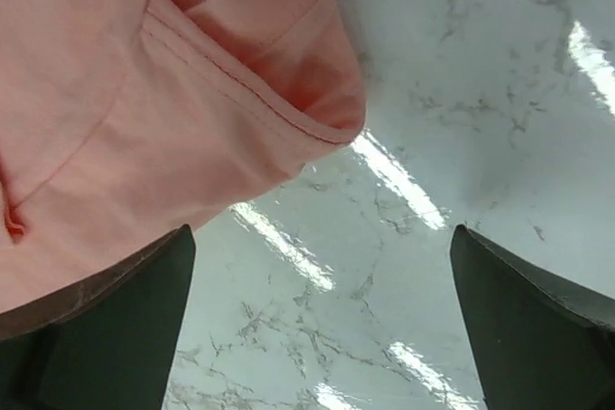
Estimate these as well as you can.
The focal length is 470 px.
The side of the gripper that the cloth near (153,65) is on is the left.
The remaining forward travel before the fingers are even with the cloth is 5.4 centimetres.
